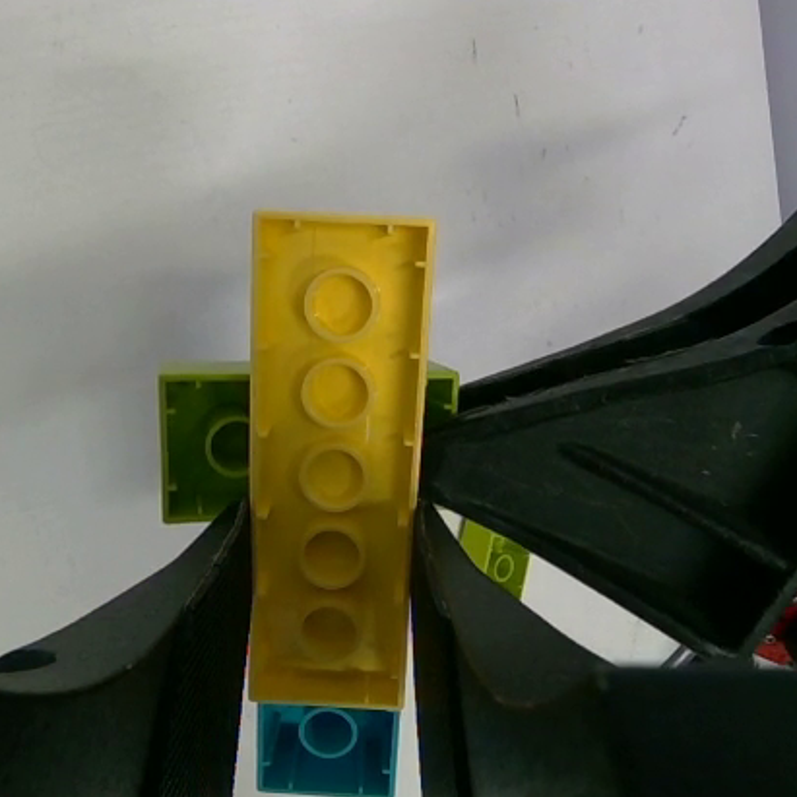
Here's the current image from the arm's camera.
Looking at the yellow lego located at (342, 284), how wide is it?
0.029 meters

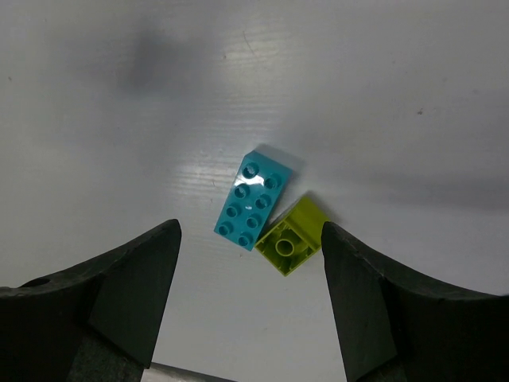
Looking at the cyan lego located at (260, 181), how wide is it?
0.031 meters

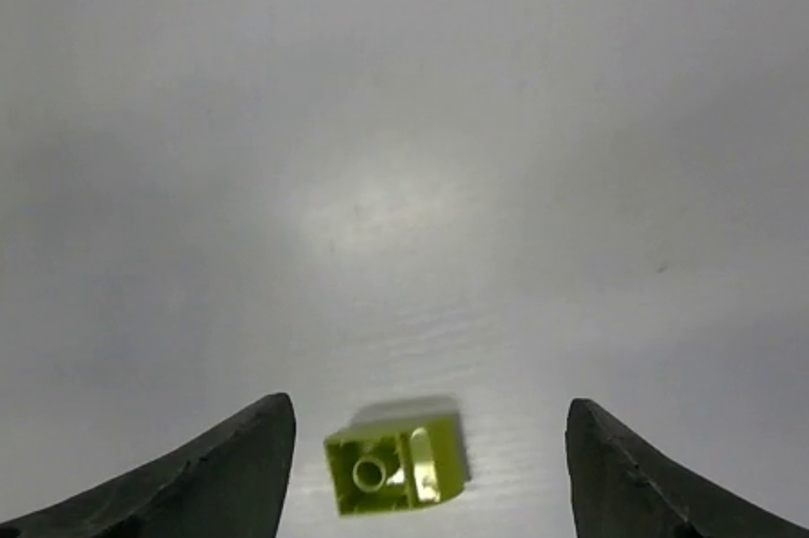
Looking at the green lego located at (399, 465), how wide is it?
0.035 meters

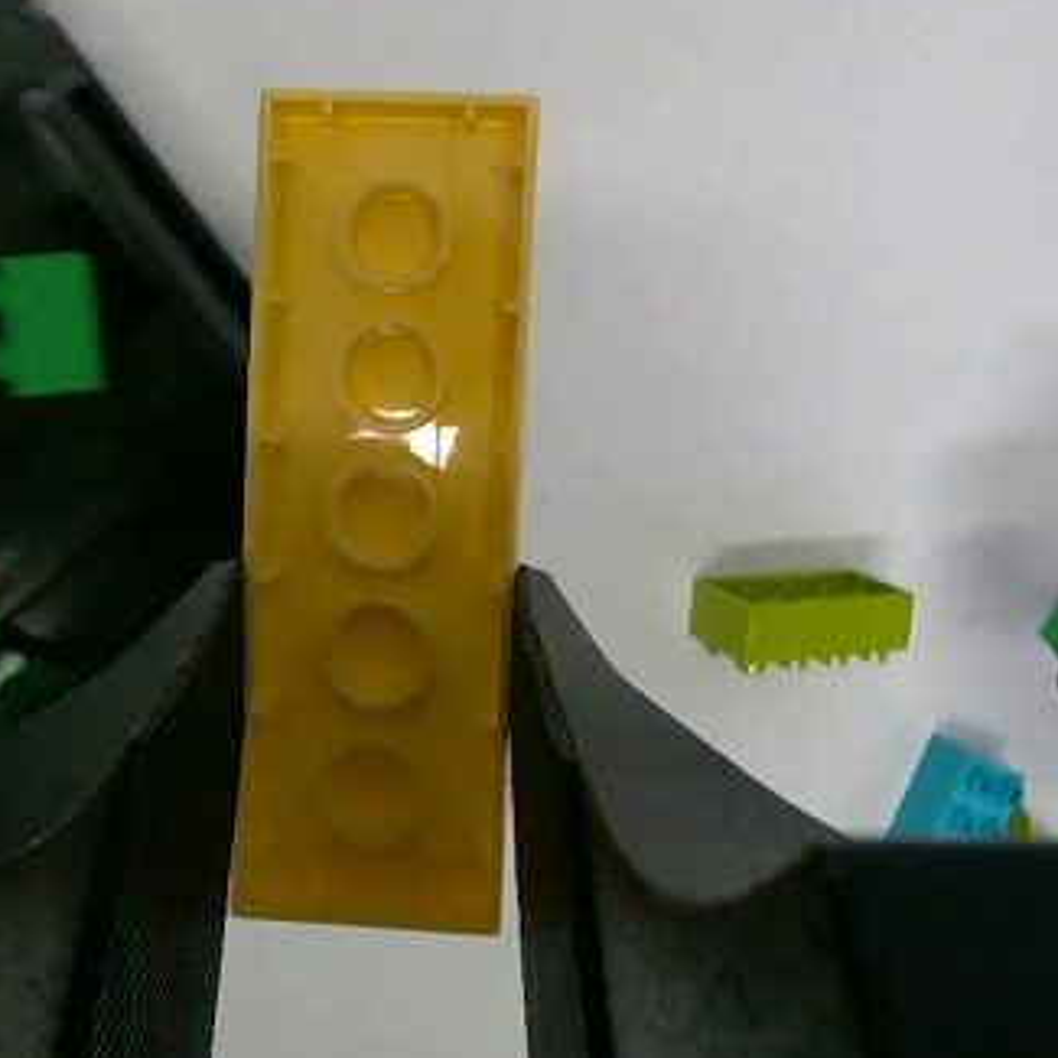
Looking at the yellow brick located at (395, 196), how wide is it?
0.028 meters

